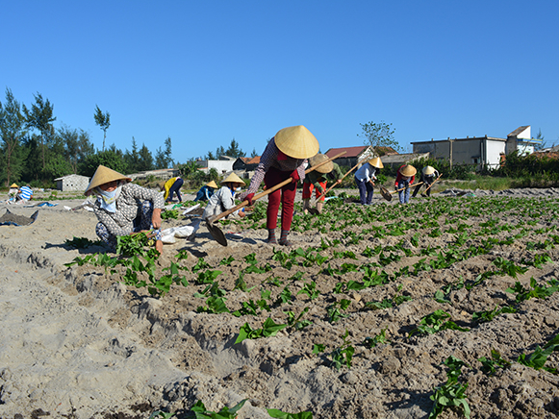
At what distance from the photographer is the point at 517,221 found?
8.91m

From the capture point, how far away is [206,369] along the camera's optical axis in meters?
2.60

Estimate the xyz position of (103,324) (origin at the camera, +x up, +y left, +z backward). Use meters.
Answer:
(-0.94, 1.44, -3.35)

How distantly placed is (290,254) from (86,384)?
293 centimetres

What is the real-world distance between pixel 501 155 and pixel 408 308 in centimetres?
4044

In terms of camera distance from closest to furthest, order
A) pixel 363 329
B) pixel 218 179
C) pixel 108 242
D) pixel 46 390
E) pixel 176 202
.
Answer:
pixel 46 390, pixel 363 329, pixel 108 242, pixel 176 202, pixel 218 179

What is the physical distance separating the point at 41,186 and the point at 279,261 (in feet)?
169

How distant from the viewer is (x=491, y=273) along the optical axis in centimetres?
409

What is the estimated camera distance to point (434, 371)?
2236mm

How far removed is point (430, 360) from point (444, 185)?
2649 cm

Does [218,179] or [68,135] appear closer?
[218,179]

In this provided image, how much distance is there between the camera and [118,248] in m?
4.81

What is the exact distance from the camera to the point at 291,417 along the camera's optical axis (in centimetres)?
189

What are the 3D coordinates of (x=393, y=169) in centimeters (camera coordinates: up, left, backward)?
(345, -988, -3574)

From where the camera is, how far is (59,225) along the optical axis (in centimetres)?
853

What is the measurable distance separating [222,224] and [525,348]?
6.49 metres

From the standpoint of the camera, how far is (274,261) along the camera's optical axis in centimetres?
495

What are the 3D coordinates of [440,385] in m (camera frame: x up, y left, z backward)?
(-0.88, -0.80, -2.08)

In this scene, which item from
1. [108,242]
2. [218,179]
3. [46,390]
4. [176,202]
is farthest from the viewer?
[218,179]

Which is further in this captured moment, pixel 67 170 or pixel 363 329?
pixel 67 170

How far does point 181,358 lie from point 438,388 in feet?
5.21

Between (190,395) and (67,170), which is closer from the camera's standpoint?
(190,395)

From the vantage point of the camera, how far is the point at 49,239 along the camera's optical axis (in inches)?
277
